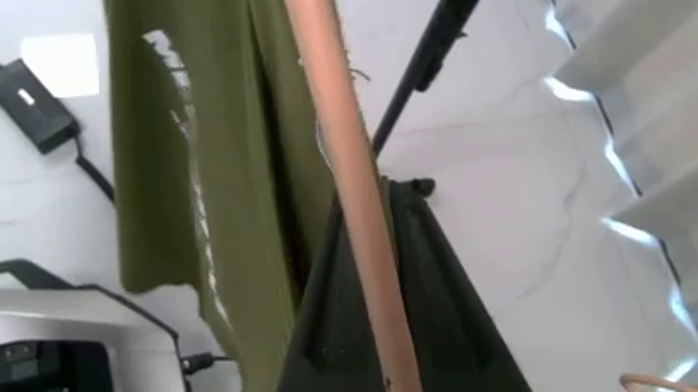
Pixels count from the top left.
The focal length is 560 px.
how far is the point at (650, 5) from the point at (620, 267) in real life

1.9 feet

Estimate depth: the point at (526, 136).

4.6 feet

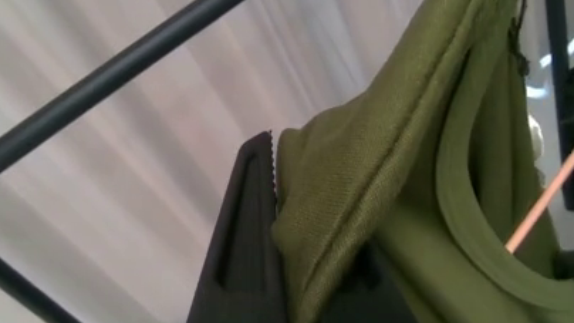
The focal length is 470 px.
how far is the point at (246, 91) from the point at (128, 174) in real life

1.2 feet

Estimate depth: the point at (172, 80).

3.6 feet

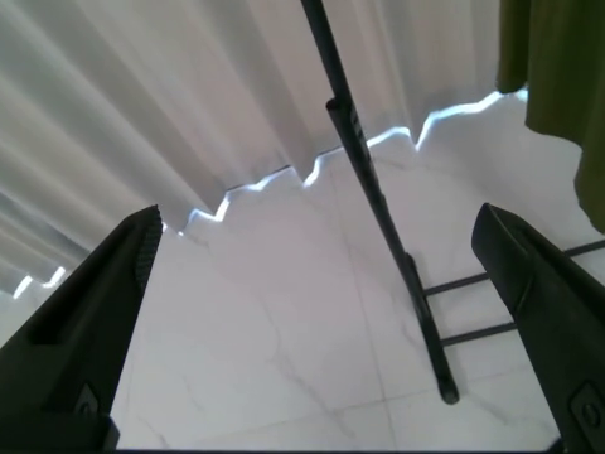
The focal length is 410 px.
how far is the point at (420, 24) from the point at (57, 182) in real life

4.0 feet

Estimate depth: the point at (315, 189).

4.7 feet

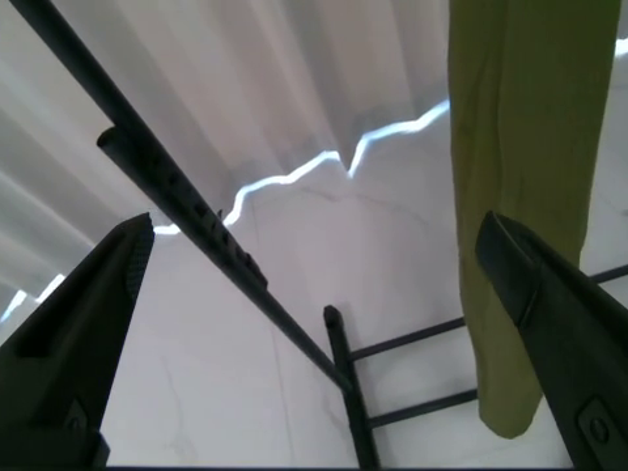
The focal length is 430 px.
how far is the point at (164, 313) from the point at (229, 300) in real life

0.7 feet

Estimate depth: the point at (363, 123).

4.1 feet

